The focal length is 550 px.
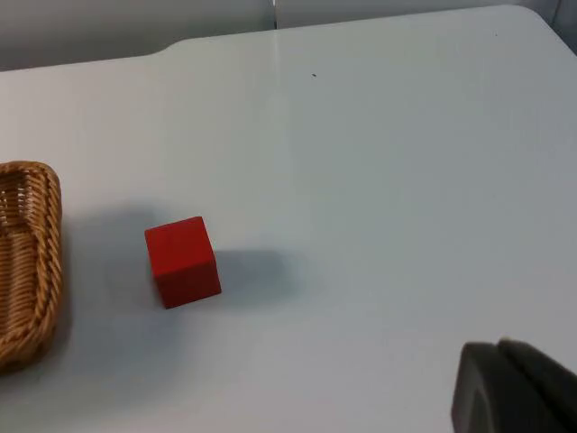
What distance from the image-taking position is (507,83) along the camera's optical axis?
2.150 feet

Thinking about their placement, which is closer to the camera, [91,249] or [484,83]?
[91,249]

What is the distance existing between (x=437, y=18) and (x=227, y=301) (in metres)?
0.526

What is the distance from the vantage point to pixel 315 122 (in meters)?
0.622

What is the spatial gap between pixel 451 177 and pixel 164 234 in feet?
0.954

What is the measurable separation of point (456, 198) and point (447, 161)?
5.2cm

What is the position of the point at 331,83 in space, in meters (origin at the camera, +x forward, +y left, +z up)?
(0.671, -0.053, 0.181)

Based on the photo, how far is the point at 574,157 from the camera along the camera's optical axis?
0.567 meters

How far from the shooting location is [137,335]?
1.472 ft

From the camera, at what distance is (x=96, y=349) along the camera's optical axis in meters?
0.441

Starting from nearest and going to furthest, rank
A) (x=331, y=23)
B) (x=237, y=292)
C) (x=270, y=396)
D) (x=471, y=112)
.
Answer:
(x=270, y=396)
(x=237, y=292)
(x=471, y=112)
(x=331, y=23)

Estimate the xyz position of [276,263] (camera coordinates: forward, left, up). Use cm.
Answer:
(49.1, 1.0, -2.8)

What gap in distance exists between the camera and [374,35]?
29.06 inches

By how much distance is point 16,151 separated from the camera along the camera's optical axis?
60.7cm

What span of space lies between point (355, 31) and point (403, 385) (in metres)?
0.512

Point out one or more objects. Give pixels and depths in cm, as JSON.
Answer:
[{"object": "cube", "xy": [184, 259], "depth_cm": 43.3}]

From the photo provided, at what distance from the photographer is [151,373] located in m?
0.426

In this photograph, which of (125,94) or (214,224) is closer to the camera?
(214,224)
